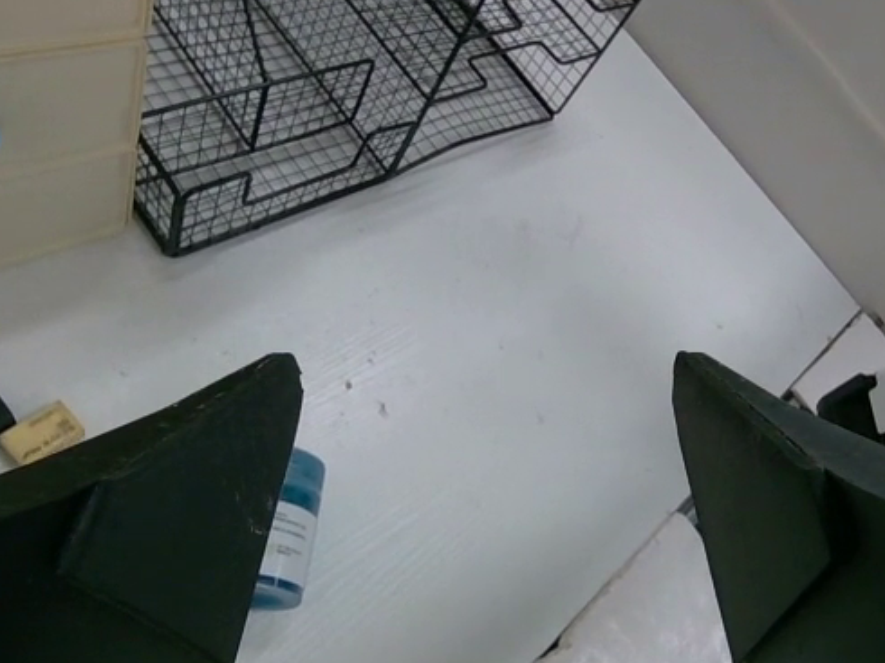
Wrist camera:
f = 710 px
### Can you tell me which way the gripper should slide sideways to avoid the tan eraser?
right

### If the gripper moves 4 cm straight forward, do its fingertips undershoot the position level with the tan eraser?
yes

